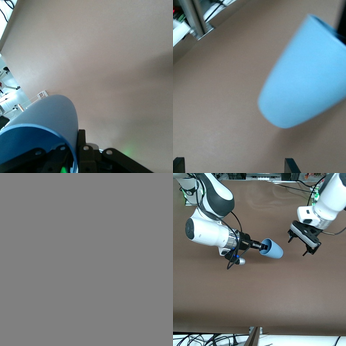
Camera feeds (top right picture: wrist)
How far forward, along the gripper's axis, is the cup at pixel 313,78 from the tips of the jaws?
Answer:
around 6.7 cm
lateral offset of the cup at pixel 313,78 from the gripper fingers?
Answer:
right by 10.1 cm
